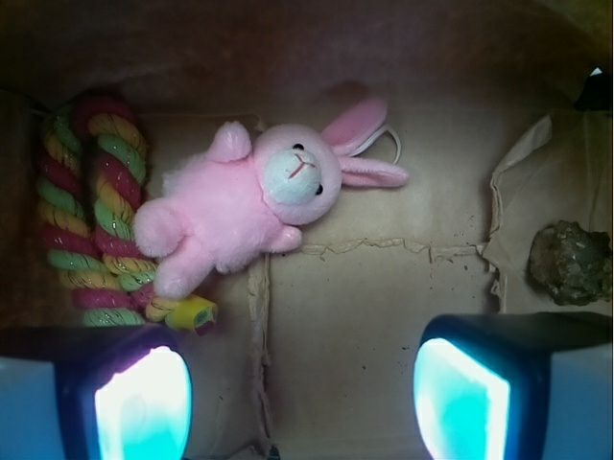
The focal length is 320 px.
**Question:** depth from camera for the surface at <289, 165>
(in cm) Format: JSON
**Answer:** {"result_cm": 11.1}

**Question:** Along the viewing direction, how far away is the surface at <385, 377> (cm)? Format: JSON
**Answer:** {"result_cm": 13.6}

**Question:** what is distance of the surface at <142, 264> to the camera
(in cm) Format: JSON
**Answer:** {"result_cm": 12.5}

